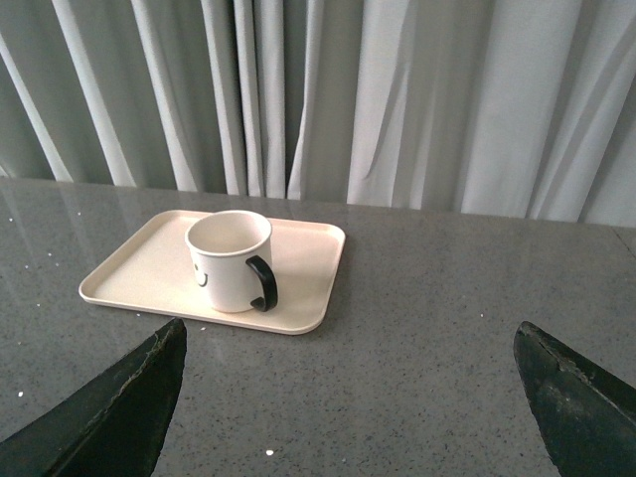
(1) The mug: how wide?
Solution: 0.082 m
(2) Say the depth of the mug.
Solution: 0.402 m
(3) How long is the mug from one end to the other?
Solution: 0.120 m
